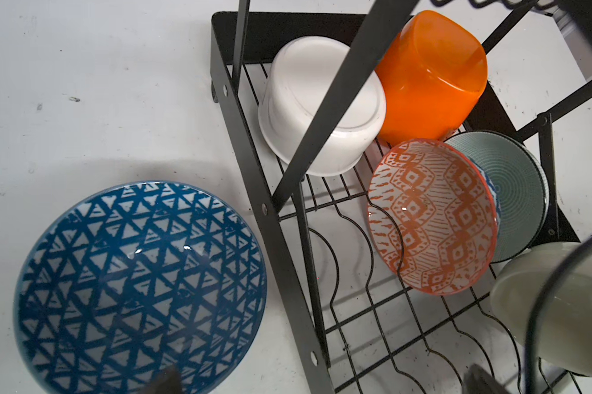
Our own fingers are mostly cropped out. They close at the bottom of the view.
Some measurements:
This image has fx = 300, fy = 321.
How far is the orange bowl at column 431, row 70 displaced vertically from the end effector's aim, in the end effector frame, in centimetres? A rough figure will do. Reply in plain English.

Moving 7 cm up aligns it.

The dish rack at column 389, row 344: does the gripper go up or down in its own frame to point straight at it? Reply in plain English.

To aim directly at the dish rack at column 389, row 344, the end effector must shift, in its own frame, down.

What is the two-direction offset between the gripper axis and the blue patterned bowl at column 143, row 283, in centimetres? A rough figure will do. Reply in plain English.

In the gripper's own frame, pointing the fingers straight at the blue patterned bowl at column 143, row 283 calls for a shift of 12 cm to the left and 4 cm down.

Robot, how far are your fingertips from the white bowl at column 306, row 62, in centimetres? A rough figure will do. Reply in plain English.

22 cm away.

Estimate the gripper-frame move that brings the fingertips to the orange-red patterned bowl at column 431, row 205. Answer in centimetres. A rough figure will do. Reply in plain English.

The fingertips will meet the orange-red patterned bowl at column 431, row 205 after a gripper-frame move of 10 cm to the right, 3 cm down and 18 cm forward.

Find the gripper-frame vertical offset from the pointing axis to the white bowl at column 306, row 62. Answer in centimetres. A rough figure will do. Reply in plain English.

The gripper's vertical error to the white bowl at column 306, row 62, expressed in its own frame, is 8 cm up.

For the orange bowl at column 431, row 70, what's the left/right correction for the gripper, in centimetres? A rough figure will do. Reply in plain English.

For the orange bowl at column 431, row 70: 10 cm to the right.

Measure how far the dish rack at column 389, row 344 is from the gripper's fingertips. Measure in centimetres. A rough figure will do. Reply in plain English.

It measures 19 cm.

